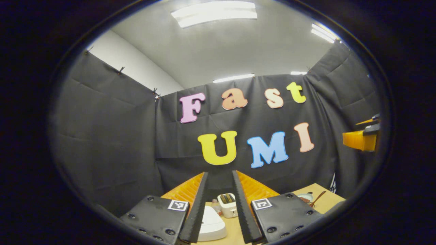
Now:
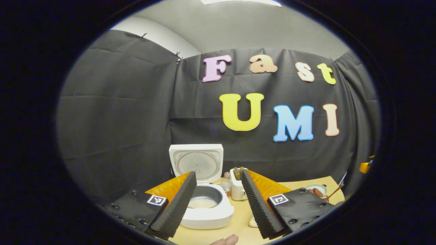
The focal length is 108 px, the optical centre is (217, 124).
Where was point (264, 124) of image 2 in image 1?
[240, 156]
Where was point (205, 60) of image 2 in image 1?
[181, 100]
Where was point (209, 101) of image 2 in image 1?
[189, 141]
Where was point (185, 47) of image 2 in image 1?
[164, 80]
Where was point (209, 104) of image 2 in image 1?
[189, 145]
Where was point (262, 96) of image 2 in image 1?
[235, 133]
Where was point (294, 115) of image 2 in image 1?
[267, 143]
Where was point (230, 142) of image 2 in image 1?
[213, 174]
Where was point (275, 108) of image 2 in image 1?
[248, 141]
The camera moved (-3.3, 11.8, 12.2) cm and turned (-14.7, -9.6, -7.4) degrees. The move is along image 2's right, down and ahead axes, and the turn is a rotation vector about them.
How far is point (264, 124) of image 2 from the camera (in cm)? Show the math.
Match in image 1: (240, 156)
Lens distortion: too large to triangulate
Estimated depth ~ 78.7 cm
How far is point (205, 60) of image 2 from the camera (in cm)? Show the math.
Match in image 1: (181, 100)
Lens distortion: too large to triangulate
Estimated depth ~ 98.4 cm
